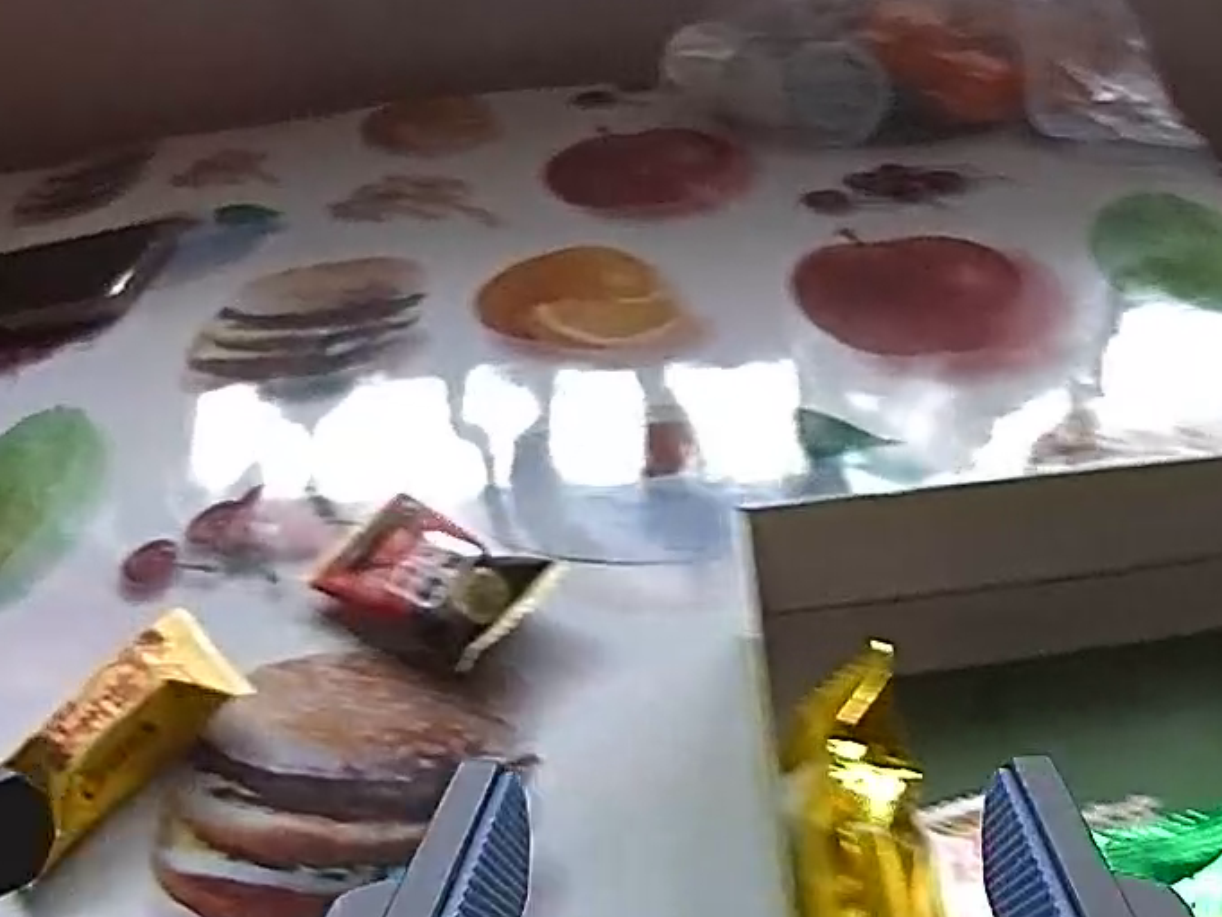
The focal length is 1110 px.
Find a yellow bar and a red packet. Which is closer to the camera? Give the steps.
Yellow bar: at (133, 734), depth ≈ 22.9 cm
Red packet: at (429, 582), depth ≈ 26.3 cm
Comparison: 22.9 < 26.3
Closer to the camera: yellow bar
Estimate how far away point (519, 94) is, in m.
0.55
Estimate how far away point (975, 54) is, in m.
0.44
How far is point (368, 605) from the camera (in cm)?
26.7
